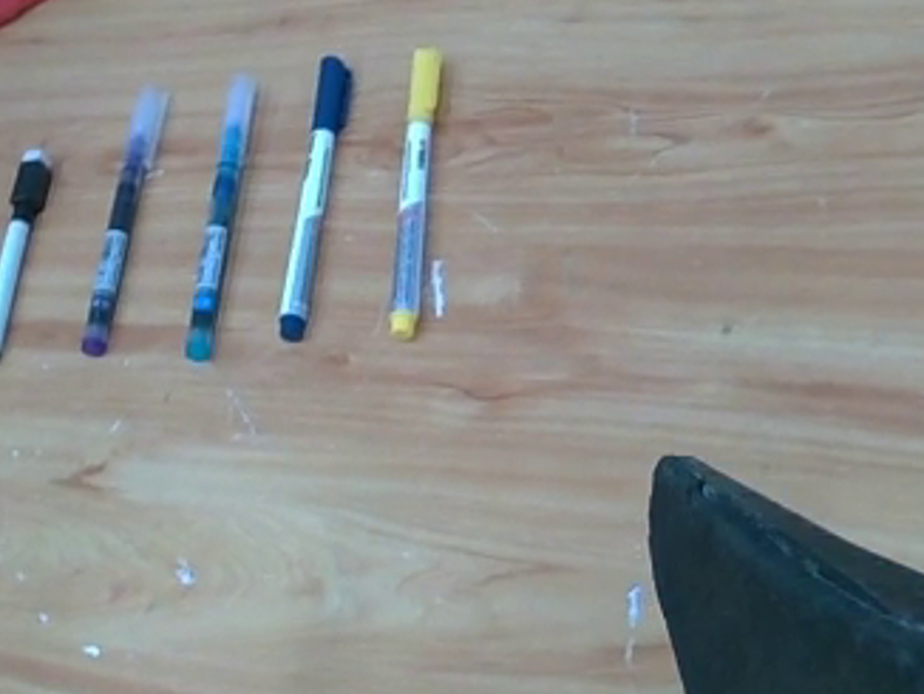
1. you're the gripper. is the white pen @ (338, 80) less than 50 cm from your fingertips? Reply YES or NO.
YES
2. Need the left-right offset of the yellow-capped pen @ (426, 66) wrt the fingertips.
right by 0.049 m
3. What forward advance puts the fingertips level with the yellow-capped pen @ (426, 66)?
0.313 m
